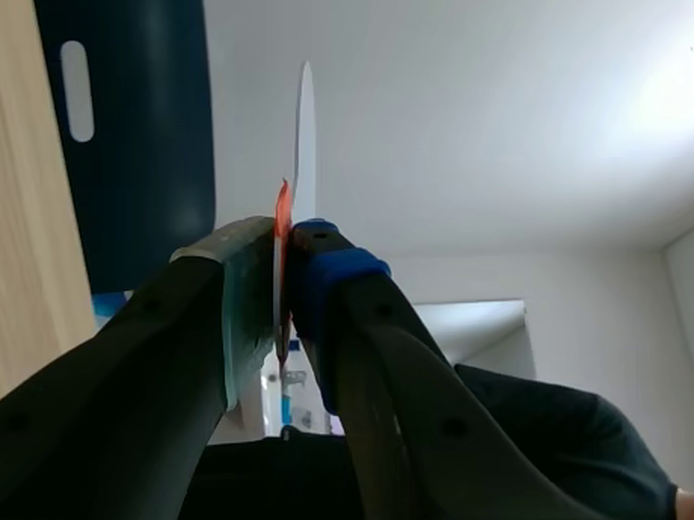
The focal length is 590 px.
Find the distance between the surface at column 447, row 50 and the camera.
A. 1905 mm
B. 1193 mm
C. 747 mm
B.
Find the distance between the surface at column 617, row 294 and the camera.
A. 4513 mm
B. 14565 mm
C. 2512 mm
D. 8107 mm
C.
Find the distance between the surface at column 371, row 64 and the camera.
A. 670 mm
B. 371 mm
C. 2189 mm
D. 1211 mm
D.
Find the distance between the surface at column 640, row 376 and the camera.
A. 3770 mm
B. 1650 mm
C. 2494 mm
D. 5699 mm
C.
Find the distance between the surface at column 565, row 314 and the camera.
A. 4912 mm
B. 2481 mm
B.
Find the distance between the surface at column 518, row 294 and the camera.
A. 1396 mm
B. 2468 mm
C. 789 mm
B.
